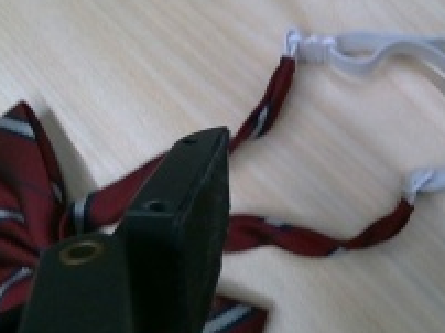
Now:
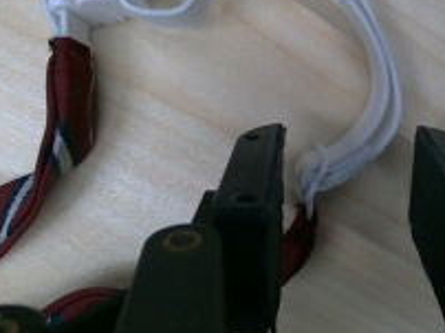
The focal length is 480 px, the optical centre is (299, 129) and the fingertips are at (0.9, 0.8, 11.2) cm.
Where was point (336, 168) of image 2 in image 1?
[435, 179]
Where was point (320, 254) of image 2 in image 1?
[402, 238]
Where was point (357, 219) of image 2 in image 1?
[432, 221]
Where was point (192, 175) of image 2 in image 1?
[330, 165]
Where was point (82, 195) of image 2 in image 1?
[253, 158]
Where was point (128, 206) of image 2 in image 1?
[281, 173]
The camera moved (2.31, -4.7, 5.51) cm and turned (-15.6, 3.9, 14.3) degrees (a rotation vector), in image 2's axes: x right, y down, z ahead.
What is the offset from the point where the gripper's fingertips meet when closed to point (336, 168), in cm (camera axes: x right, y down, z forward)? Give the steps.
In image 1: (435, 179)
Lens distortion: small
Corrected for the turn = (435, 179) rotated by (15.6, -3.9, -14.3) degrees = (394, 18)
Shift in y = 18 - 168 = -150 px
Pixels from centre = 18 - 129 = -111 px
Depth = (focal length * move down - pixels from centre * move ahead) / shift = (480 * (-4.7) - (-111) * 5.51) / (-150) = (-2256 - (-611.61)) / (-150) = -1644.39 / (-150) = 11.0 cm
Right of the camera = (x - centre x) * depth / focal length = (336 - 299) * 11.0 / 480 = 0.8 cm
Down from the camera = (y - centre y) * depth / focal length = (168 - 129) * 11.0 / 480 = 0.9 cm
From the fingertips = (right, down, depth) - fingertips = (0.8, 0.9, 11.0) - (0.9, 0.8, 11.2) = (-0.1, 0.1, -0.2) cm
Between the fingers? yes
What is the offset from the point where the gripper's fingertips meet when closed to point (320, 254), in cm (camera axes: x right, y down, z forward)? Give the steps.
In image 1: (402, 238)
Lens distortion: small
Corrected for the turn = (402, 238) rotated by (15.6, -3.9, -14.3) degrees = (374, 82)
Shift in y = 82 - 254 = -172 px
Pixels from centre = 82 - 129 = -47 px
Depth = (focal length * move down - pixels from centre * move ahead) / shift = (480 * (-4.7) - (-47) * 5.51) / (-172) = (-2256 - (-258.97)) / (-172) = -1997.03 / (-172) = 11.6 cm
Right of the camera = (x - centre x) * depth / focal length = (320 - 299) * 11.6 / 480 = 0.5 cm
Down from the camera = (y - centre y) * depth / focal length = (254 - 129) * 11.6 / 480 = 3.0 cm
From the fingertips = (right, down, depth) - fingertips = (0.5, 3.0, 11.6) - (0.9, 0.8, 11.2) = (-0.4, 2.2, 0.4) cm
Between the fingers? no
